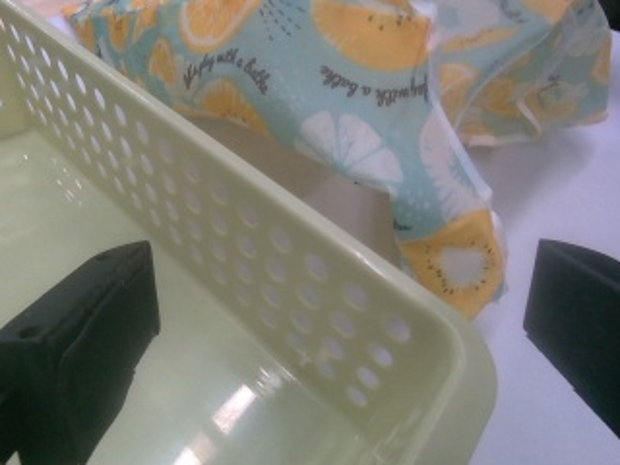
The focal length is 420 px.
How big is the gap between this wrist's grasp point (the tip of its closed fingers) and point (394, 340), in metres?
0.032

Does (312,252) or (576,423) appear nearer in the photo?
(312,252)

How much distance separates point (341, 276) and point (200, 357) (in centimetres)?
8.5

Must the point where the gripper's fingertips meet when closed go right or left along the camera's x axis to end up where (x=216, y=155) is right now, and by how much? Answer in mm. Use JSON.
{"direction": "left", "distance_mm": 39}

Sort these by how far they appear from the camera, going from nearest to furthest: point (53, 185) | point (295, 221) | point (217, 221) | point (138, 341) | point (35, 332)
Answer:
point (35, 332) → point (138, 341) → point (295, 221) → point (217, 221) → point (53, 185)

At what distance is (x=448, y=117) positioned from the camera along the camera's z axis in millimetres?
161

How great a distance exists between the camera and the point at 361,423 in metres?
0.161

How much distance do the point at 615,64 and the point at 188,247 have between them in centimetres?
47.3

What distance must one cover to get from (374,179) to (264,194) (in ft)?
0.117

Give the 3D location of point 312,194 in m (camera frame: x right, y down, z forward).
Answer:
(0.002, -0.023, 0.252)

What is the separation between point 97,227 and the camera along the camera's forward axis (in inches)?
8.33

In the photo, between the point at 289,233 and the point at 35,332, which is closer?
the point at 35,332

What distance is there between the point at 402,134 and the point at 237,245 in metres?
0.071

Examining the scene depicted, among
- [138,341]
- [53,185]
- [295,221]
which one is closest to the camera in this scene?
[138,341]

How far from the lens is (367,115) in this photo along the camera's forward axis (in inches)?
5.48

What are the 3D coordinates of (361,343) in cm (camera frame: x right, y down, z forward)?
(1.6, 3.6, 13.5)

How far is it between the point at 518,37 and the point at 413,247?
10.2 centimetres

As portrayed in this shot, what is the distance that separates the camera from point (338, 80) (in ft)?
0.461

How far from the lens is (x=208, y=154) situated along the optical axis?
0.464 feet

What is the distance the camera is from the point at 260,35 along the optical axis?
0.145 meters

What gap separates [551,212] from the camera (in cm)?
27.1

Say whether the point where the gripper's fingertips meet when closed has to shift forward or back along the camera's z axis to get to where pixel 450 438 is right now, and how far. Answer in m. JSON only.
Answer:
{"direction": "back", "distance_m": 0.024}

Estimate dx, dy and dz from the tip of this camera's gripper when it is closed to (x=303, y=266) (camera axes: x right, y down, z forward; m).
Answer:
(-0.010, 0.005, 0.023)

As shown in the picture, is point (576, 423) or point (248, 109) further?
point (576, 423)

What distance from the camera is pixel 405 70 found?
14.2cm

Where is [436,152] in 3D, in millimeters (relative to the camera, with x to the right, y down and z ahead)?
(43, -28, 145)

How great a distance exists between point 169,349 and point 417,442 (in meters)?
0.120
